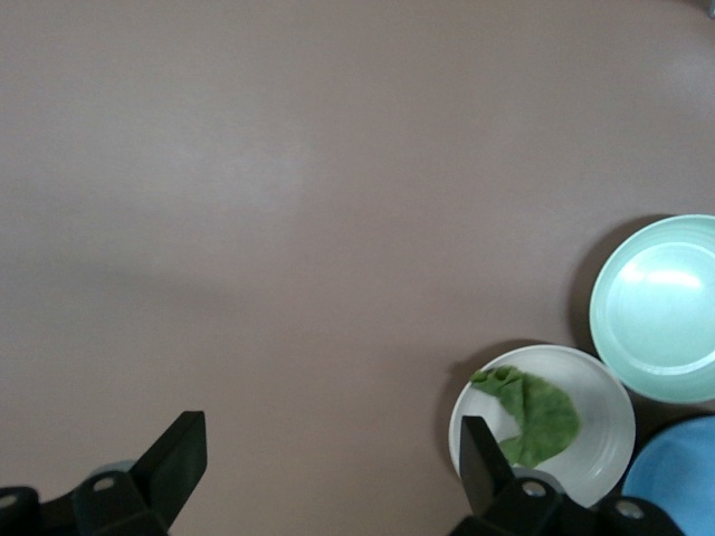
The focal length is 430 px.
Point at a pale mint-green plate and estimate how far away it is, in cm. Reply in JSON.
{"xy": [654, 289], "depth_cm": 45.7}
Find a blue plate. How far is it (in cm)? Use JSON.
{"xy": [671, 474], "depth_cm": 44.8}
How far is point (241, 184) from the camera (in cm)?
48.0
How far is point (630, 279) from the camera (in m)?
0.457
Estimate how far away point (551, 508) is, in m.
0.097
